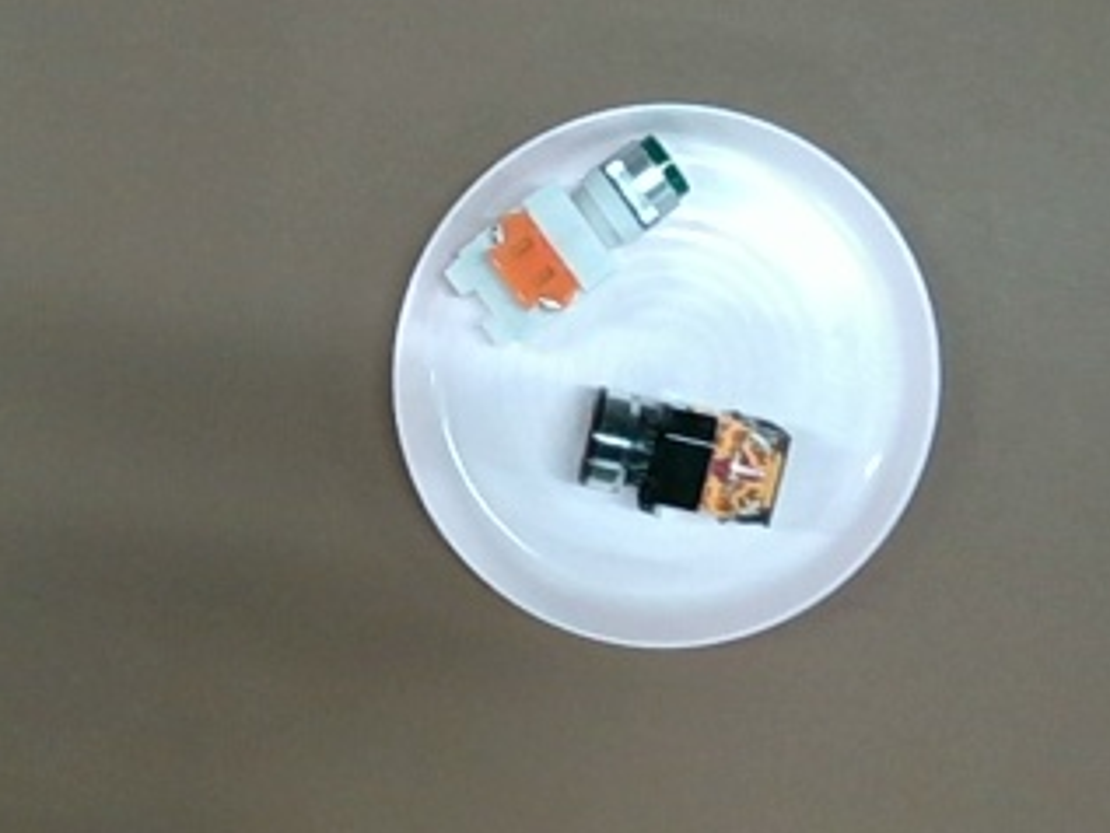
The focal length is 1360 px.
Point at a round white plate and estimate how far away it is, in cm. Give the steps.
Position in the image: (772, 302)
Edge pixels: (393, 376), (936, 376)
Span in the image = 936 − 393 = 543 px
Actual span ≈ 18.4 cm
Depth = focal length × actual span / span in the image = 1360 × 18.4 / 543 = 46.1 cm
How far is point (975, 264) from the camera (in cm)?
46.3
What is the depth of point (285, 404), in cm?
48.0
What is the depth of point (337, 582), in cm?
48.9
